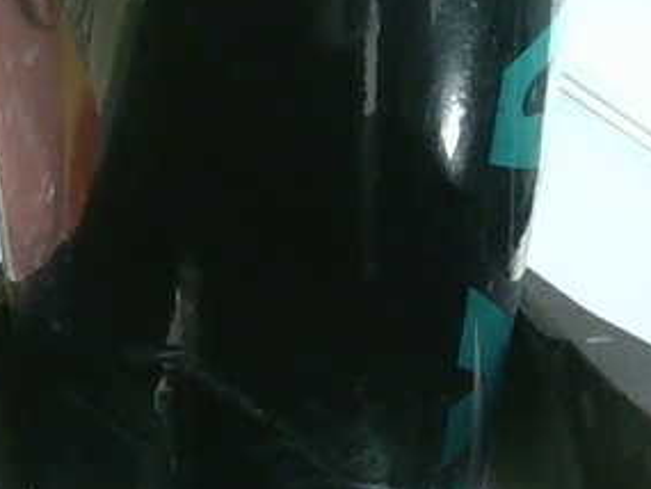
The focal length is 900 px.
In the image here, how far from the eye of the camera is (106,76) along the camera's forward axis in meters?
0.078

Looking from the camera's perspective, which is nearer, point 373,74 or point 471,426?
point 373,74

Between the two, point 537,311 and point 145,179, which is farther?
point 537,311

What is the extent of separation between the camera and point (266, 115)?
0.078 m

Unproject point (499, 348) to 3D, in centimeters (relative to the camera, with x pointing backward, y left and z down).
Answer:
(-10.6, -2.0, 1.2)

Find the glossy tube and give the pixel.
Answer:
(282,161)

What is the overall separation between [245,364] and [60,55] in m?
0.035

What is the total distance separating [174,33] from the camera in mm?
75

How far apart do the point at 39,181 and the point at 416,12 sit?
0.135ft

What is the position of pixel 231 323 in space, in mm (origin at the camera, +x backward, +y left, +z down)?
(-88, 9, 8)

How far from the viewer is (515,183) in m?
0.094

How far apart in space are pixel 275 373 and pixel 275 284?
10 mm

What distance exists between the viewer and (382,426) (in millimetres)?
98

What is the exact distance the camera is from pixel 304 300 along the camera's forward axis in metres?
0.087

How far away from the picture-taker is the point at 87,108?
81 mm

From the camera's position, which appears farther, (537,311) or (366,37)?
(537,311)

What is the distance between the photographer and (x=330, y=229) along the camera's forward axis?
84 millimetres
